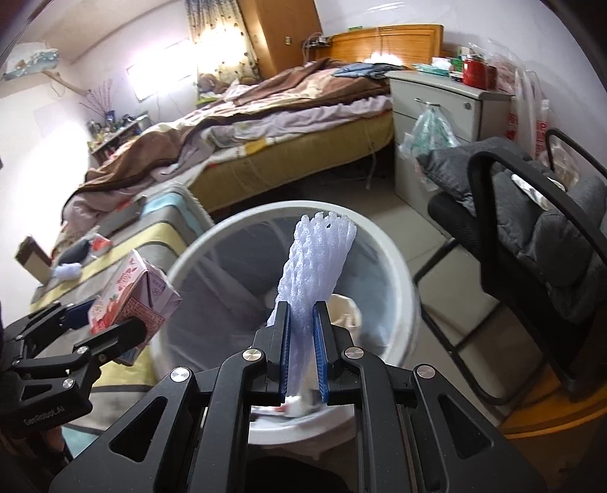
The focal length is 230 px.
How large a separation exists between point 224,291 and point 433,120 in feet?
2.378

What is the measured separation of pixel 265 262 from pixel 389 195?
893 mm

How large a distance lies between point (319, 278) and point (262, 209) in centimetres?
17.1

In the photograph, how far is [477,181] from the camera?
0.724 ft

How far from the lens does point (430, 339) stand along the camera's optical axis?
22.86 inches

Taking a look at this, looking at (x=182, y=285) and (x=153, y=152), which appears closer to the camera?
(x=182, y=285)

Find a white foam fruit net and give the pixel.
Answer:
(315, 262)

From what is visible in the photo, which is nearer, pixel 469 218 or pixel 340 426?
pixel 340 426

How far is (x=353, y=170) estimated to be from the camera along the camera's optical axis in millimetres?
1104

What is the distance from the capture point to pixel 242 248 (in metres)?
0.289

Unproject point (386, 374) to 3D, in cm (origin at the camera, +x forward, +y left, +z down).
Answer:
(6.5, -2.9, 4.0)

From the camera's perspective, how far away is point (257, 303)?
0.330 metres

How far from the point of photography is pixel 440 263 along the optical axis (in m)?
0.736

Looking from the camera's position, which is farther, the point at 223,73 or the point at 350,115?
the point at 223,73

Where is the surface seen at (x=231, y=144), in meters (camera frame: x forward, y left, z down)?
(0.796, 0.248, -0.406)

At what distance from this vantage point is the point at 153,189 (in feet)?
2.480

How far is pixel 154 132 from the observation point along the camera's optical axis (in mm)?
826

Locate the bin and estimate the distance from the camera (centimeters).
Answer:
(398, 273), 17.3 centimeters

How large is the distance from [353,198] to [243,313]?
89.1 centimetres
